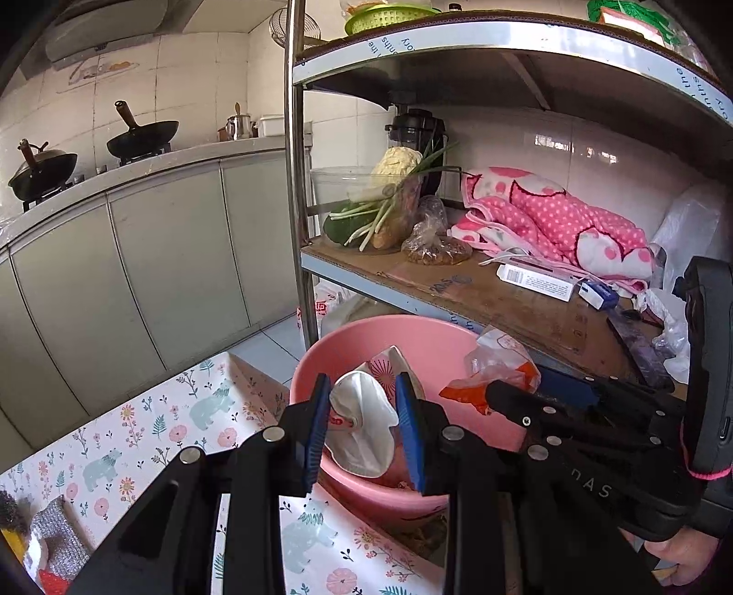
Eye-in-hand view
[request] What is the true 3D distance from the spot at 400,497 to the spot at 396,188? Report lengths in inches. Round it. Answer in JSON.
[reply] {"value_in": 18}
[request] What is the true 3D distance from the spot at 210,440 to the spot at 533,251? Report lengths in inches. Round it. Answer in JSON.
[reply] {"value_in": 23}
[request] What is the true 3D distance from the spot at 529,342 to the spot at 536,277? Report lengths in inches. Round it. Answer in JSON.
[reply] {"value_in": 5}
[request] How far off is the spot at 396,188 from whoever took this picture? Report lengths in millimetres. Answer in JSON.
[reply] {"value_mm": 451}
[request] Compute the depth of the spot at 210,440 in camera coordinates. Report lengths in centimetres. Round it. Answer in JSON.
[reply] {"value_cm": 22}
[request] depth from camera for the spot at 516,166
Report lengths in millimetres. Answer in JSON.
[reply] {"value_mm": 536}
